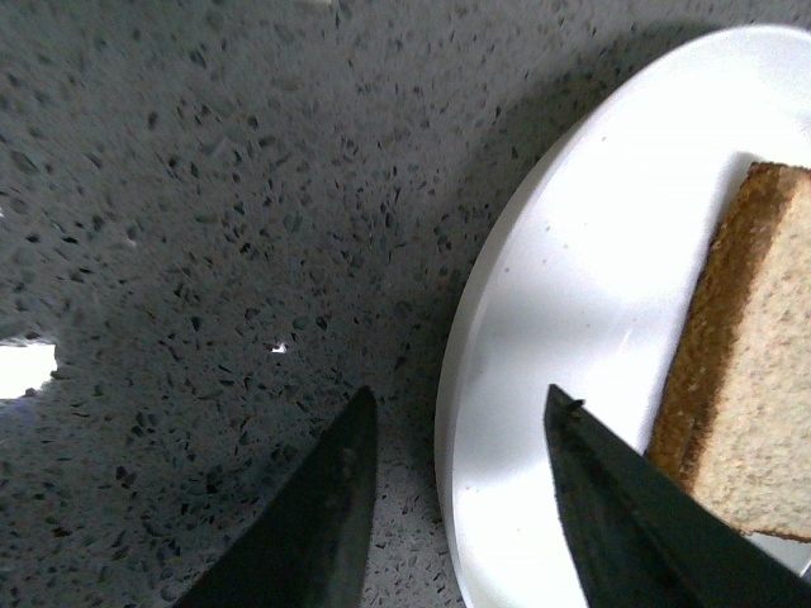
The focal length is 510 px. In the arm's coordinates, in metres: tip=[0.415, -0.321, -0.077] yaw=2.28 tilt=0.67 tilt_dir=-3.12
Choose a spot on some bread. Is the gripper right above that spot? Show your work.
Bread: at (730, 440)
Spot straight below the gripper: (430, 393)
Gap right in the image ≈ 0.088 m
Gap up in the image ≈ -0.016 m
Image right, in the arm's axes = (cos(yaw), sin(yaw)) = (cos(2.28), sin(2.28)) = (-0.651, 0.759)
Image up, in the arm's axes = (-sin(yaw), cos(yaw)) = (-0.759, -0.651)
Move = gap right × image right + gap up × image up = 0.088 × (-0.651, 0.759) + (-0.016) × (-0.759, -0.651) = (-0.045, 0.077) m
New position = tip + move = (0.415, -0.321) + (-0.045, 0.077) = (0.370, -0.244) m
Distance to move = √((-0.045)² + 0.077²) = 0.089 m
Lined up (within 0.02 m)? 0.089 ≥ 0.02, so no
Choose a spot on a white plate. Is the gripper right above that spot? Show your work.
White plate: at (578, 291)
Spot straight below the gripper: (430, 393)
Gap right in the image ≈ 0.037 m
Gap up in the image ≈ 0.023 m
Image right, in the arm's axes = (cos(yaw), sin(yaw)) = (cos(2.28), sin(2.28)) = (-0.651, 0.759)
Image up, in the arm's axes = (-sin(yaw), cos(yaw)) = (-0.759, -0.651)
Move = gap right × image right + gap up × image up = 0.037 × (-0.651, 0.759) + 0.023 × (-0.759, -0.651) = (-0.042, 0.013) m
New position = tip + move = (0.415, -0.321) + (-0.042, 0.013) = (0.373, -0.308) m
Distance to move = √((-0.042)² + 0.013²) = 0.044 m
Lined up (within 0.02 m)? 0.044 ≥ 0.02, so no
